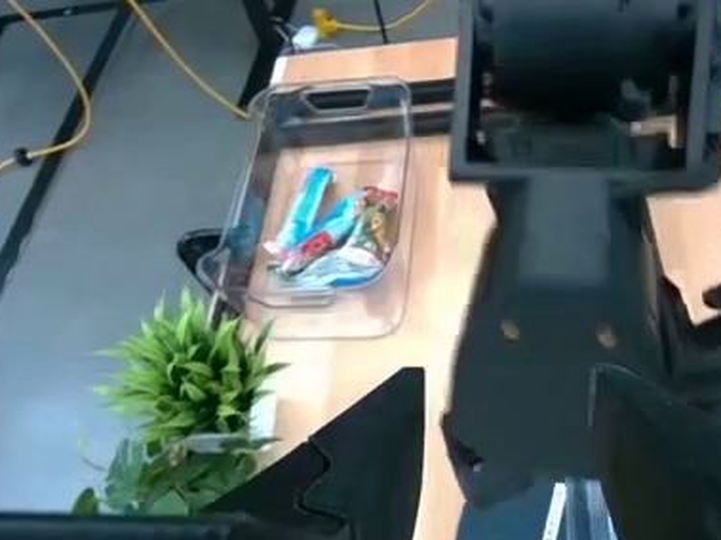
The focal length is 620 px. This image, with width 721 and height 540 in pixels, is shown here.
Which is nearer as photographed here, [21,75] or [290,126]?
[290,126]

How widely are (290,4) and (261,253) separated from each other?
2.223 metres

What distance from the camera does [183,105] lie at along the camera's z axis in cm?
234.5

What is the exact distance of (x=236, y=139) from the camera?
2158 millimetres

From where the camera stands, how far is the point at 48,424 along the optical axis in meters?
1.659

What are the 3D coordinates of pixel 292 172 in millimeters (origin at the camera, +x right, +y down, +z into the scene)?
(-77, -114, 738)

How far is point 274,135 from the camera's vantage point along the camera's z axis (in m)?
0.755

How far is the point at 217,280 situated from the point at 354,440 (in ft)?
1.854

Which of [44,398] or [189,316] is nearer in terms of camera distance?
[189,316]

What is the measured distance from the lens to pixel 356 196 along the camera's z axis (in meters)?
0.656

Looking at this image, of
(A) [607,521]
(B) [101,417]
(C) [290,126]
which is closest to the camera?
(A) [607,521]

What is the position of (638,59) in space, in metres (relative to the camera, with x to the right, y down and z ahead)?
(0.085, -0.064, 0.180)

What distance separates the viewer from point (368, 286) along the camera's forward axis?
61.5 cm

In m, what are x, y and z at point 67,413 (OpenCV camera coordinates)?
(-0.747, 0.372, 1.666)

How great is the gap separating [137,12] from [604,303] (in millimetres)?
2831

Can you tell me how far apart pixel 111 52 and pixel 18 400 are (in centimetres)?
156.5

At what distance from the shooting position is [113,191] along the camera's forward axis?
215.1 centimetres

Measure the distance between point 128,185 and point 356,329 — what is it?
5.800ft

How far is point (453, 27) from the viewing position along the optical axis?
7.370 feet

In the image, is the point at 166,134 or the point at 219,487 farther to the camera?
the point at 166,134

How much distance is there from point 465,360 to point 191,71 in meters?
2.506

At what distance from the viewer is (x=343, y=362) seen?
57.8 cm

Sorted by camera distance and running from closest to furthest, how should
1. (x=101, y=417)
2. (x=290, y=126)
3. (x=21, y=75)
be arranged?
(x=290, y=126) < (x=101, y=417) < (x=21, y=75)
